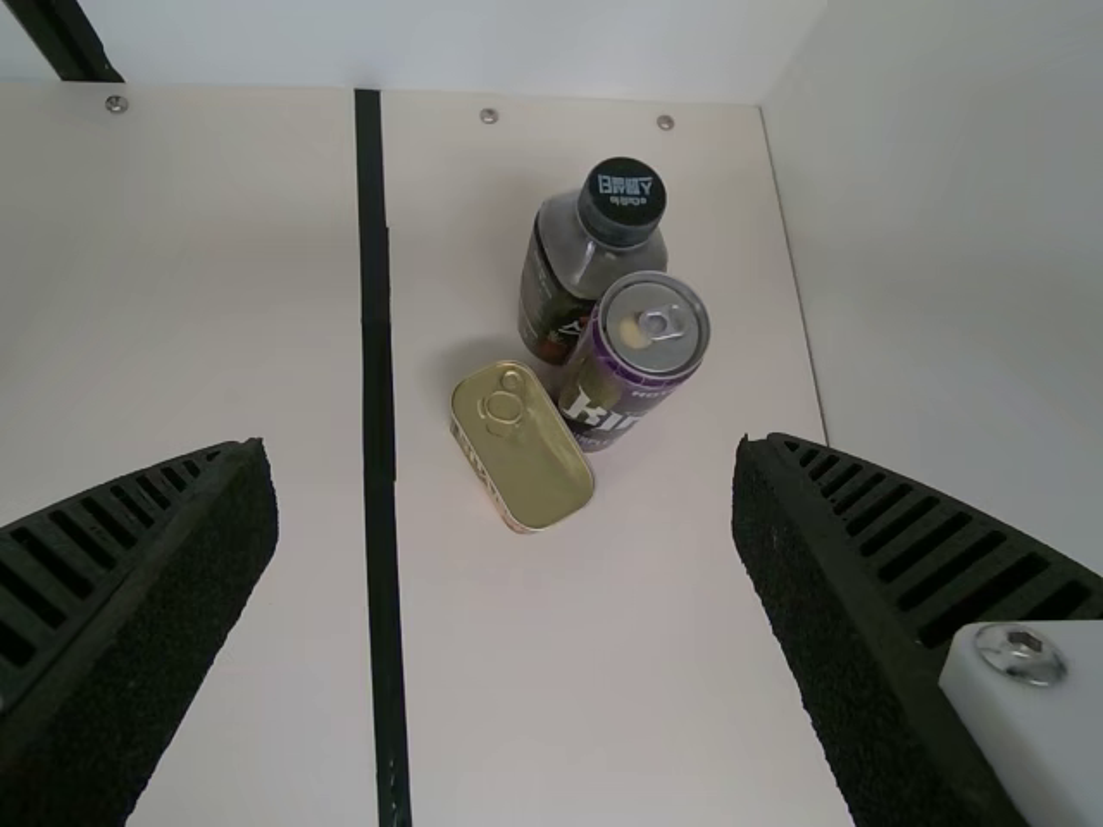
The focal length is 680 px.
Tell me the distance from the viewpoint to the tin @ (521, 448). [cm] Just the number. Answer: 39.6
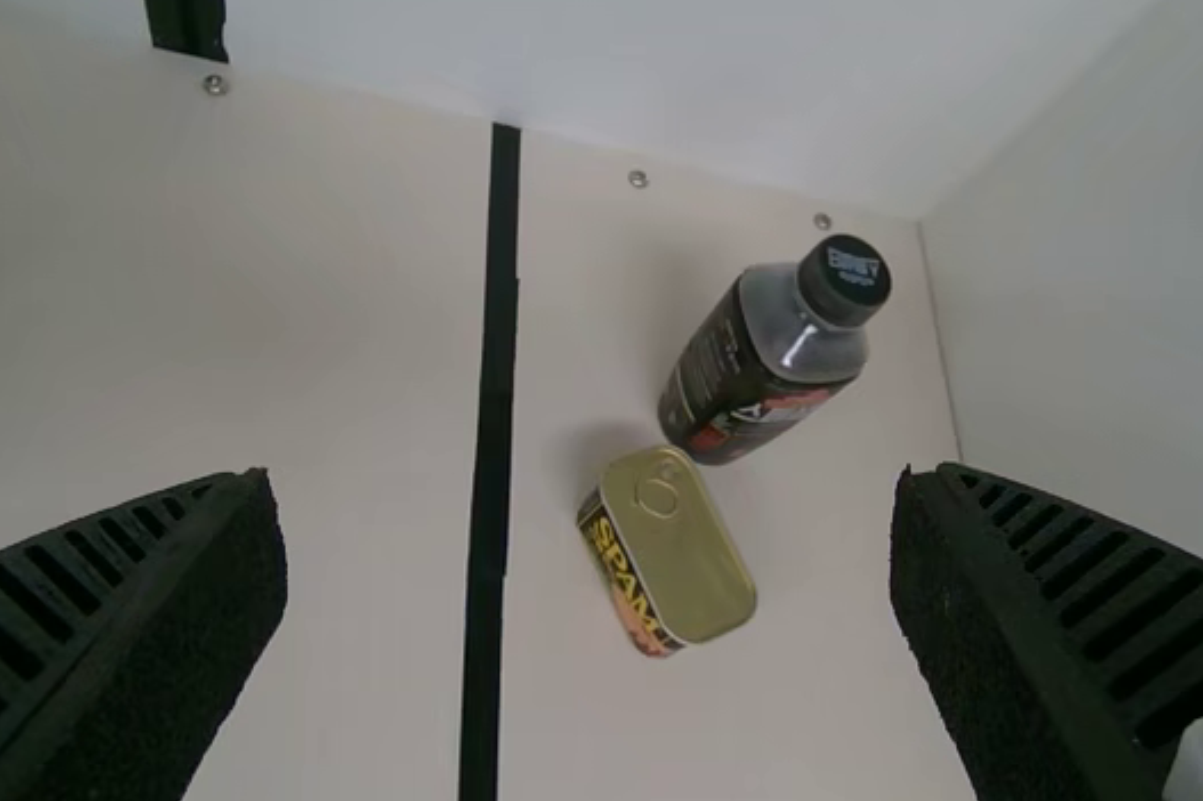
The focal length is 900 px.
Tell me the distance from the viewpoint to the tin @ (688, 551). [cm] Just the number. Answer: 44.4
